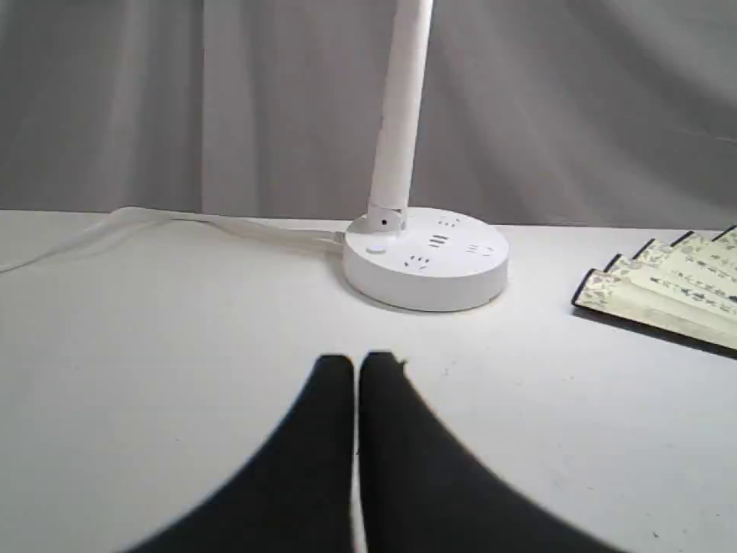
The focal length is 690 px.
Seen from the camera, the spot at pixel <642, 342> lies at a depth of 541 mm.
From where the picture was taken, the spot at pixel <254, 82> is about 1332 mm away.
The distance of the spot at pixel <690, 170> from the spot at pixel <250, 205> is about 1005 mm.
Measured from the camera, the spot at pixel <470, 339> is 529 mm away.
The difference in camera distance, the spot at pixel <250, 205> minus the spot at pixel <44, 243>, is 795 mm.
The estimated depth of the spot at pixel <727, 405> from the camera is 477 mm.
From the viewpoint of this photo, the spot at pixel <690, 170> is 1610 mm away.
